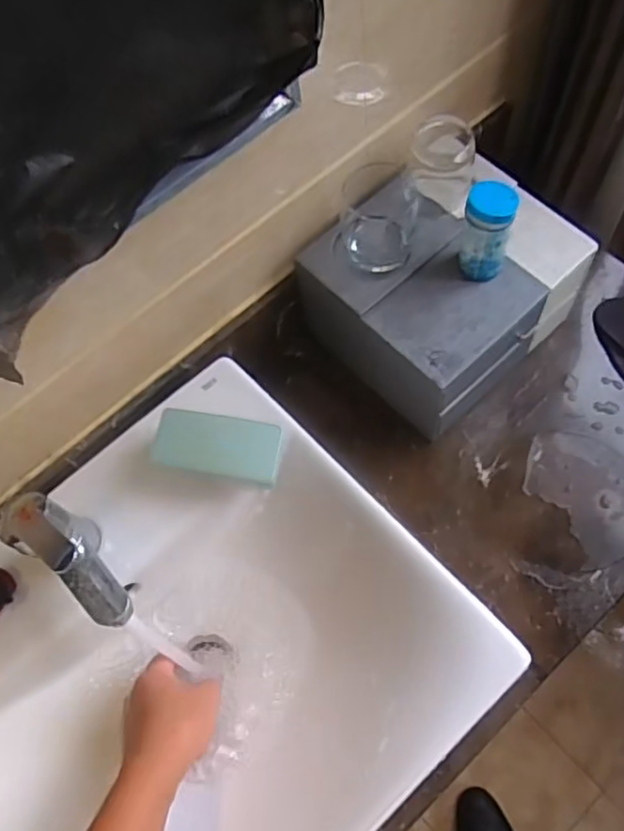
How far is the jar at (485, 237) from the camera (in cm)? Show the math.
Endpoints: (498, 180), (473, 282)
Actual size ≈ 10.5 cm
Size in the image = √((498 - 473)² + (282 - 180)²) = 105 px
Focal length ≈ 630 px
Depth = focal length · actual size / size in the image = 630 · 10.5 / 105 = 63.0 cm
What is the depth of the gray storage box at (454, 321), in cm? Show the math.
Endpoints: (526, 191), (349, 368)
Actual size ≈ 29.2 cm
Size in the image = √((526 - 349)² + (368 - 191)²) = 250 px
Depth = focal length · actual size / size in the image = 630 · 29.2 / 250 = 73.6 cm
